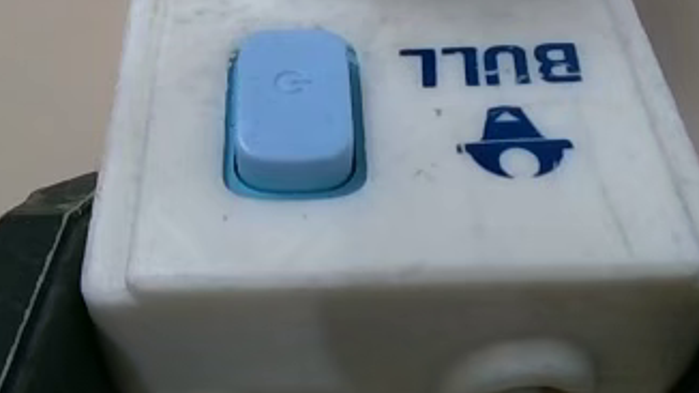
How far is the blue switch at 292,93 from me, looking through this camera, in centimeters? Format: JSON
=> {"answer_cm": 7.7}
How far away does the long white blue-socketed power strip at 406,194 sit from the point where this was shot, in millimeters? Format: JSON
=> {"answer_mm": 74}
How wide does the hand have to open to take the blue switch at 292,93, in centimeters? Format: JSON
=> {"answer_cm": 1.1}
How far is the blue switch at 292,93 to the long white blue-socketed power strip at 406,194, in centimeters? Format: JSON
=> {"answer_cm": 1.4}
